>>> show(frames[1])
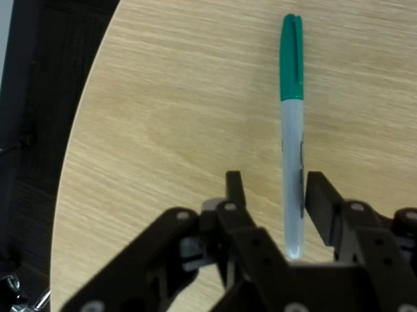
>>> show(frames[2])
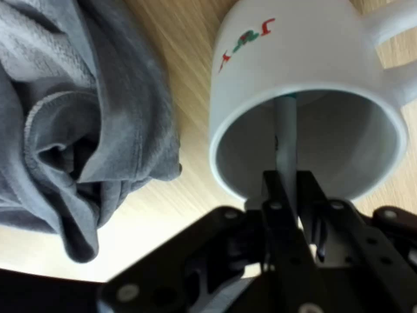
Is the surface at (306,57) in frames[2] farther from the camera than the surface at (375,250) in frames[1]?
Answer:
yes
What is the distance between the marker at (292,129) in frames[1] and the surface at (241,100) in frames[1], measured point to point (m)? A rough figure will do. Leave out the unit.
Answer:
0.05
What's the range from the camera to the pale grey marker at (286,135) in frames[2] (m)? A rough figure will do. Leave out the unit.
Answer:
0.17
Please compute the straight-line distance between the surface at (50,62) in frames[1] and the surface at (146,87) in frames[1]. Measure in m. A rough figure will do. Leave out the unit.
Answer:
1.06
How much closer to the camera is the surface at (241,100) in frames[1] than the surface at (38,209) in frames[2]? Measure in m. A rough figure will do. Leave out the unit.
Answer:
0.07
